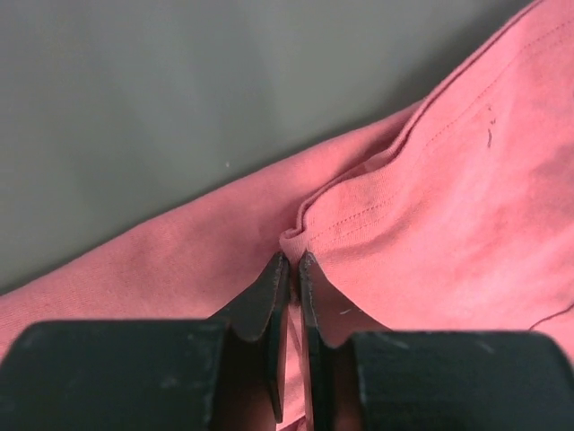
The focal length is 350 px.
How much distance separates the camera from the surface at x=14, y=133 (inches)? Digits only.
4.6

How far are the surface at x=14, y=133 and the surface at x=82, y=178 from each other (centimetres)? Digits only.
2.4

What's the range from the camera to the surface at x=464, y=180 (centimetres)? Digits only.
16.1

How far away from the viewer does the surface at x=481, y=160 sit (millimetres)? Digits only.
162

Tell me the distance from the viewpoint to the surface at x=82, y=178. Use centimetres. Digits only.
12.5

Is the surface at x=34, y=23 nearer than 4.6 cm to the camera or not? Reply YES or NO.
NO.

